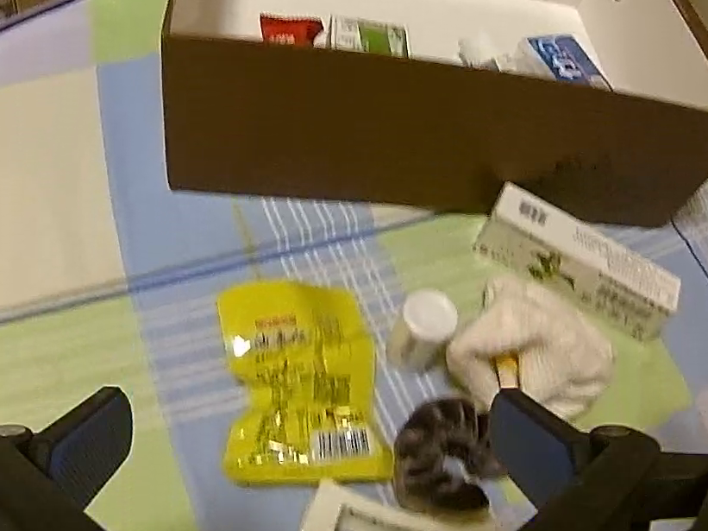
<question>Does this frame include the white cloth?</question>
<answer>Yes</answer>
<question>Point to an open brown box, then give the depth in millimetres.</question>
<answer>(x=415, y=125), 323mm</answer>
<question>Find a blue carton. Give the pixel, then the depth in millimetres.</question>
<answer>(x=566, y=60), 443mm</answer>
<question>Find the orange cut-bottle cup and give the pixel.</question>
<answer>The camera can't see the orange cut-bottle cup from here.</answer>
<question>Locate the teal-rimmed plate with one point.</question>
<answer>I don't see the teal-rimmed plate anywhere in the frame.</answer>
